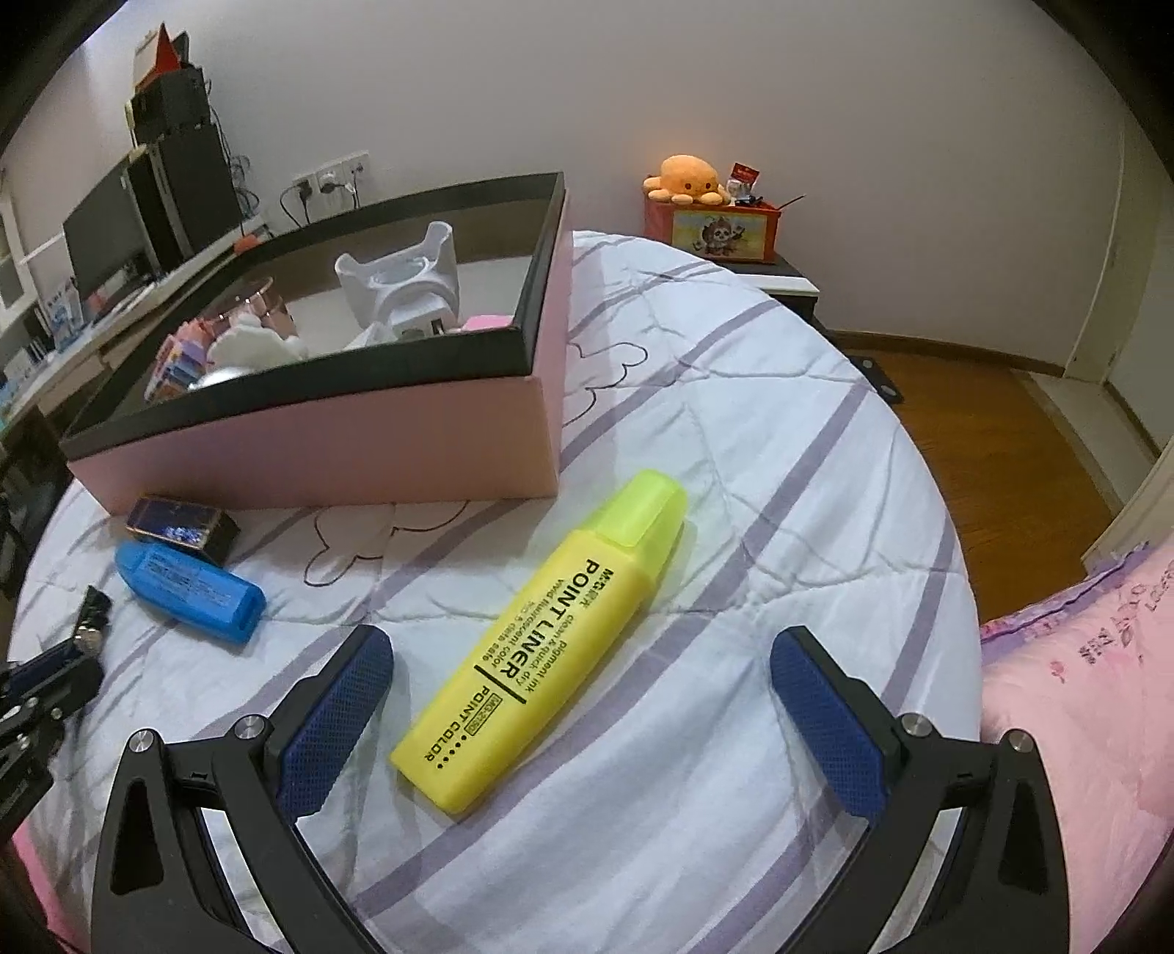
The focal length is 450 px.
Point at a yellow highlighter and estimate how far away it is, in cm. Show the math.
Position in the image: (550, 646)
Edge pixels: (508, 606), (593, 674)
Size in pixels = sqrt((593 - 508)**2 + (674 - 606)**2) = 109 px
Physical size ~ 2.5 cm
Distance = focal length * physical size / size in pixels = 450 * 2.5 / 109 = 10.3 cm
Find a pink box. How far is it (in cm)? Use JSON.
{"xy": [329, 433], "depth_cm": 12.0}
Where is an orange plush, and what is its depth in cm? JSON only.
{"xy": [687, 180], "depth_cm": 84.0}
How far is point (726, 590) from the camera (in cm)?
11.4
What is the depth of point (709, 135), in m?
0.88
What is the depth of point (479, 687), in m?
0.09
